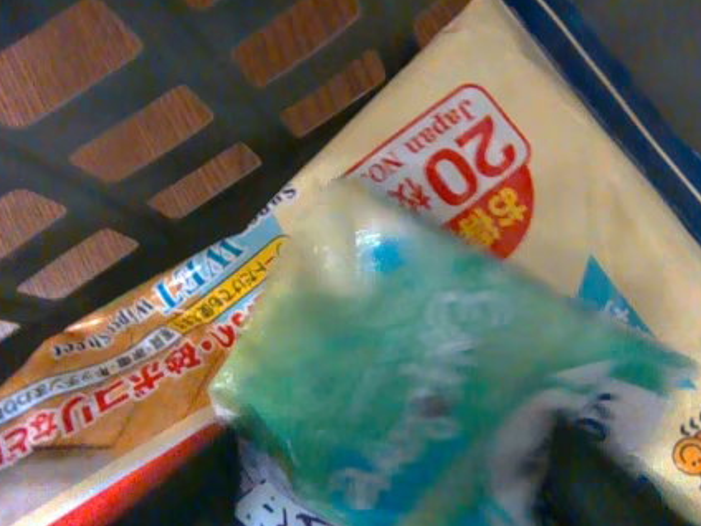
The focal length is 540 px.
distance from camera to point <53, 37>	8.3 centimetres
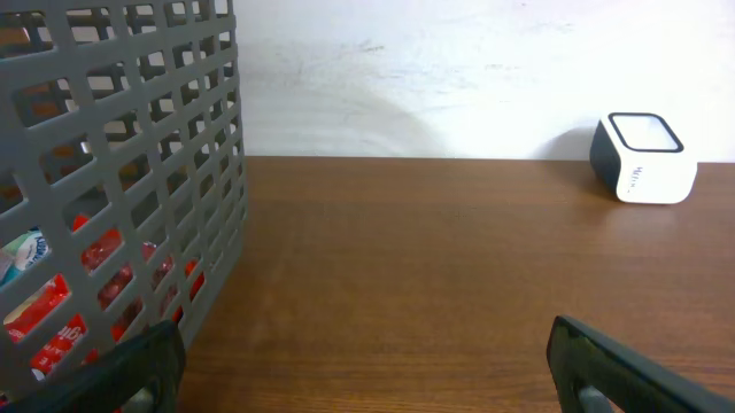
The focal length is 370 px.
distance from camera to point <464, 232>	43.6 centimetres
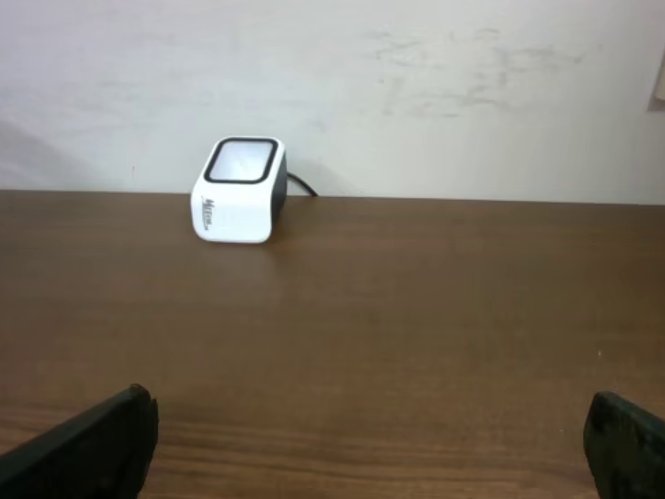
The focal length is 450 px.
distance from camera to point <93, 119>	62.5 centimetres
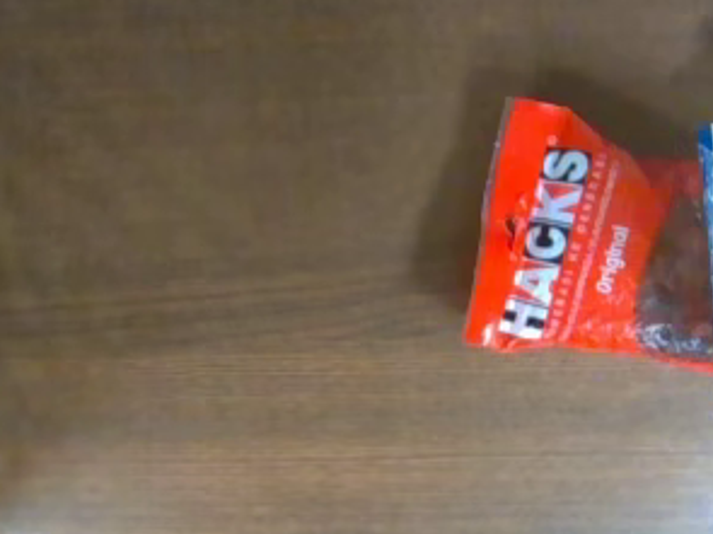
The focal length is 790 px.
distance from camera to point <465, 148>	39.6 centimetres
